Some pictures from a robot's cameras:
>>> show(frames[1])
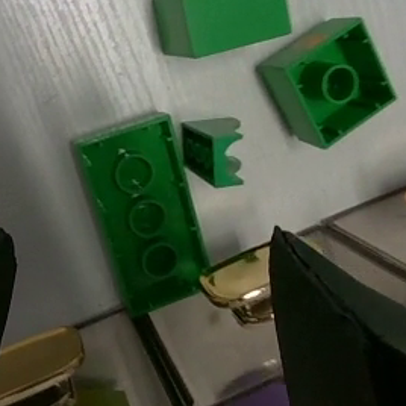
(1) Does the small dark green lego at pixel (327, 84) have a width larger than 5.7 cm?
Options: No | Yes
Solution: No
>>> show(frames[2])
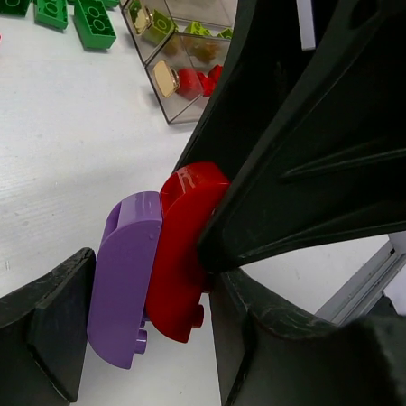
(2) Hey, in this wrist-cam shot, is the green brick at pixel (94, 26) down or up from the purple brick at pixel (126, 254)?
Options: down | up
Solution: up
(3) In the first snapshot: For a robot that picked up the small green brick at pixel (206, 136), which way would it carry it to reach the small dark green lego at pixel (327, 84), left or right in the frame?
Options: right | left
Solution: right
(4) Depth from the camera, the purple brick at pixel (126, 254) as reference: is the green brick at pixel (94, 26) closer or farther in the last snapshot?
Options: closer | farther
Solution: farther
